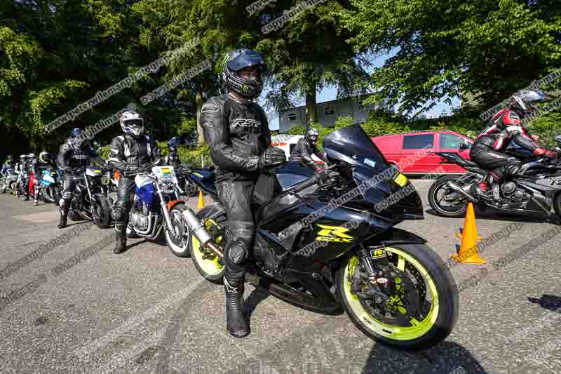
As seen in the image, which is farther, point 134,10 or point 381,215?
point 134,10

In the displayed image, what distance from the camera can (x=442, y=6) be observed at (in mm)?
14422

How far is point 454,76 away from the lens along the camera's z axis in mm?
14953

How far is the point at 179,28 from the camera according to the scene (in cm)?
2538

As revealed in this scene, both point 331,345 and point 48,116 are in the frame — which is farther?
point 48,116

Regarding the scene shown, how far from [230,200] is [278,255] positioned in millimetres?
567

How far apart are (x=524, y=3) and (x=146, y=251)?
57.0 feet

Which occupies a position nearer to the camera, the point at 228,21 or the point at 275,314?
the point at 275,314

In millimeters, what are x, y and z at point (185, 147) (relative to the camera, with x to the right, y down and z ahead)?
(-8205, -3452, 26641)

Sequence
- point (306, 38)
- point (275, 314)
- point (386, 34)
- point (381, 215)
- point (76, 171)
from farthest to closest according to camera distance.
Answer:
point (306, 38)
point (386, 34)
point (76, 171)
point (275, 314)
point (381, 215)

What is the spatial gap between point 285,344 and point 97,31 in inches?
1147

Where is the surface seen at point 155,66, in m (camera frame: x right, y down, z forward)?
(-10.57, -10.19, 26.06)

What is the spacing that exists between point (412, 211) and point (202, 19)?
1028 inches

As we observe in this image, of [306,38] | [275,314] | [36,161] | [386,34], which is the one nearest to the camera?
[275,314]

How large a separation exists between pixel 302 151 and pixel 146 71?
77.4 ft

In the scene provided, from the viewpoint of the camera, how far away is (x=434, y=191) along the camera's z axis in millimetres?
5957

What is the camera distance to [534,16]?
12938mm

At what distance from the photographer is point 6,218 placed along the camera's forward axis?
7.84 m

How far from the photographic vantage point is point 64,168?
6449 millimetres

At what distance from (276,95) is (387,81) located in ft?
31.6

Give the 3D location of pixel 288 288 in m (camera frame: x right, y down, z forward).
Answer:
(0.06, 0.78, 2.40)

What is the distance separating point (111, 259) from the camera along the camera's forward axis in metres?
4.18

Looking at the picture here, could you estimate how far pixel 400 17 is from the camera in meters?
15.5
